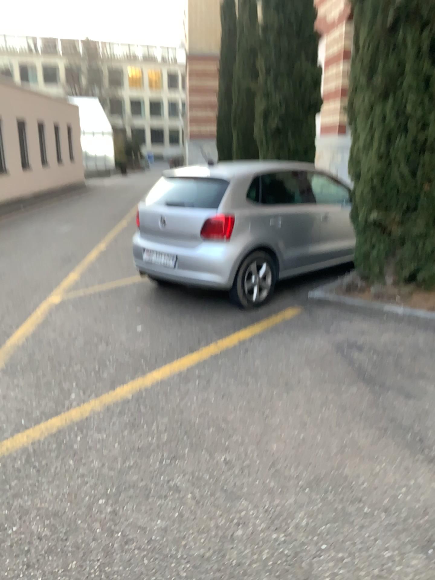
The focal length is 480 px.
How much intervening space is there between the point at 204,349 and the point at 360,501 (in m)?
1.74

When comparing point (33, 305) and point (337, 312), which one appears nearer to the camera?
point (337, 312)

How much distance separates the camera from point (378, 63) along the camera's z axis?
436 cm

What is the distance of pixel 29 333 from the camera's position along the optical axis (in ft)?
14.1

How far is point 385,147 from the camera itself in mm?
4504

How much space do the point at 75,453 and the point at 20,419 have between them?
1.99 ft

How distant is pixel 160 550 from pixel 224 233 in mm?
3148

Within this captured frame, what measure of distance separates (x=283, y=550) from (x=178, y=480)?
0.66 meters

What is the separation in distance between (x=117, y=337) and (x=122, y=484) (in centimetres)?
182

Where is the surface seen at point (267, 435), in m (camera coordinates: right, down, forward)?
(0.28, 0.85, 2.71)

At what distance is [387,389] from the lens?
3.20 meters

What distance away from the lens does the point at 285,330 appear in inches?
160

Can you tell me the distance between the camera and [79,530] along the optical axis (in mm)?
2049

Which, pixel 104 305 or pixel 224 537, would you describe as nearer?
pixel 224 537

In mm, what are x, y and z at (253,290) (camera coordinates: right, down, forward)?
(362, 62, 4711)

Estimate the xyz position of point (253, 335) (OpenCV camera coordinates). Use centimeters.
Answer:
(30, 42, 395)

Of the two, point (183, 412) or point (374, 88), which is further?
point (374, 88)

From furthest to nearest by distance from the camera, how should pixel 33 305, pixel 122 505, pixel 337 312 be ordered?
pixel 33 305 → pixel 337 312 → pixel 122 505

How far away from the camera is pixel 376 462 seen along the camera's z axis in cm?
247

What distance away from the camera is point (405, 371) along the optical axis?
3.35 metres

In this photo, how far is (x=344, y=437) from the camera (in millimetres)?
2672

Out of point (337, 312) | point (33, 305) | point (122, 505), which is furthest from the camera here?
point (33, 305)

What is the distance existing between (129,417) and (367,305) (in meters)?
2.49
